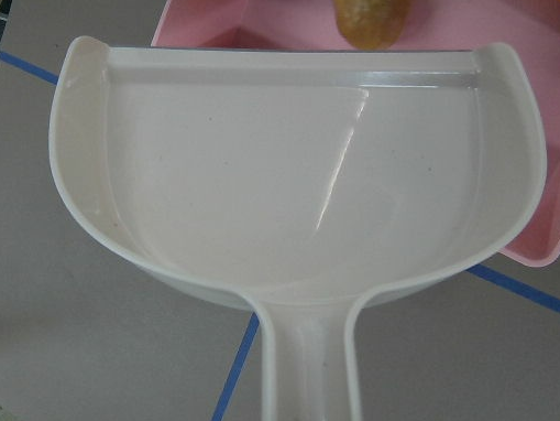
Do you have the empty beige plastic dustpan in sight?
Yes
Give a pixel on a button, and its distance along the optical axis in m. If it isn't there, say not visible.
not visible
